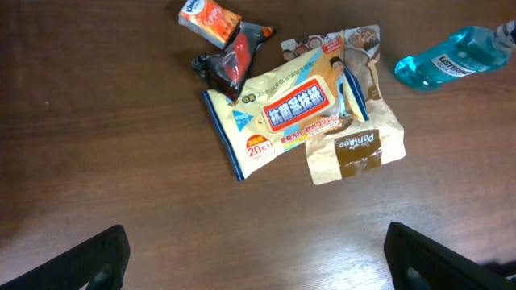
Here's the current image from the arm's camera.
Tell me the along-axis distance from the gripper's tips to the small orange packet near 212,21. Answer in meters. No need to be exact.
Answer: 0.33 m
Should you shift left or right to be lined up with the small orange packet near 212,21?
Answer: left
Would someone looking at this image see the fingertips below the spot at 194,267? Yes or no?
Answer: no
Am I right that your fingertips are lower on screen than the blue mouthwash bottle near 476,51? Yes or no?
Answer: yes
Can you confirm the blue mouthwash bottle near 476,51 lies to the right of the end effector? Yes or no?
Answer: yes
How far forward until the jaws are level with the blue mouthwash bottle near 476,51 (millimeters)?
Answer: 281 mm
